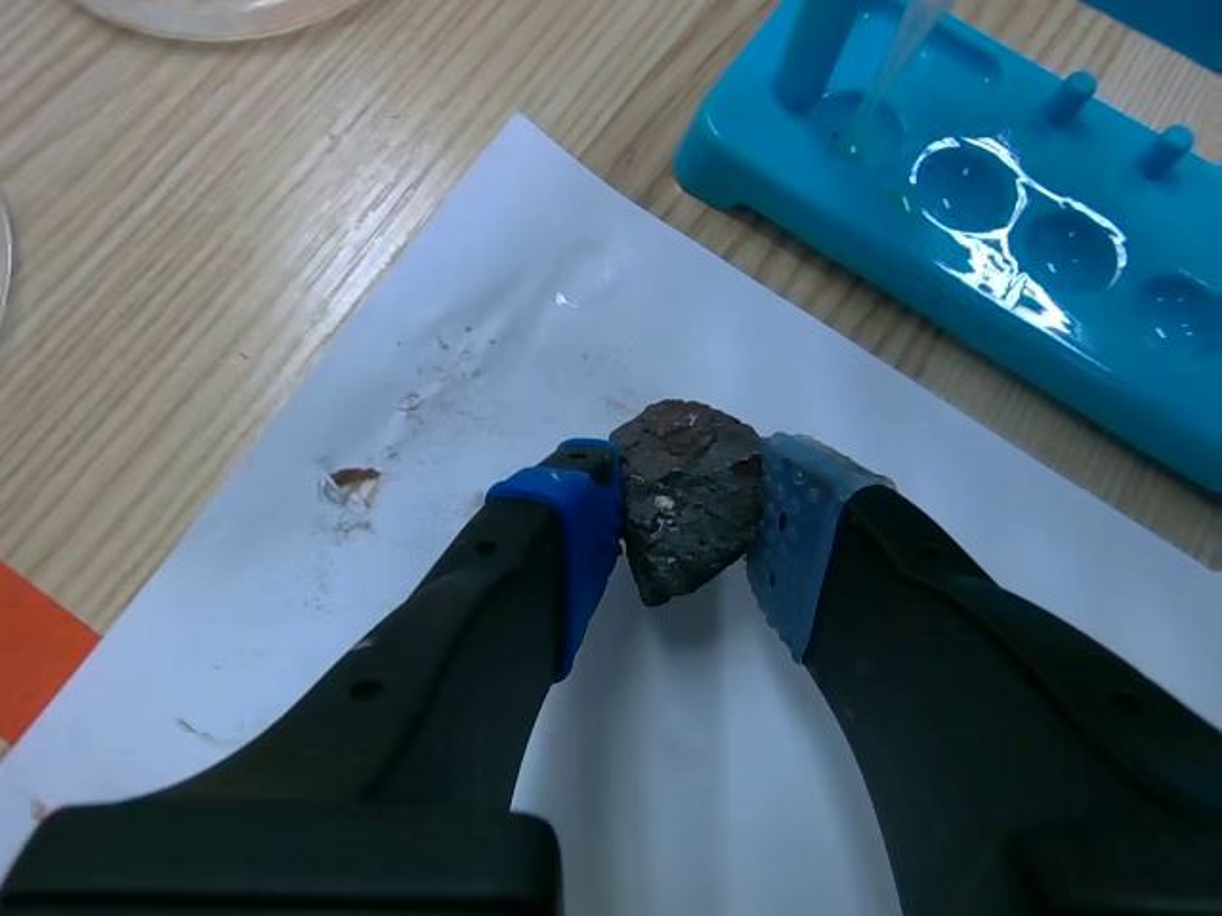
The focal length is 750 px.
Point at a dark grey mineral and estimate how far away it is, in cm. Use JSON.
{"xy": [694, 458], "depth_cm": 12.9}
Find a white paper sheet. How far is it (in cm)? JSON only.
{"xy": [545, 310], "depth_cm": 13.4}
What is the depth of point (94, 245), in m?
0.138
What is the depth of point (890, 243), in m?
0.129
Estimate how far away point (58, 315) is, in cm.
13.4
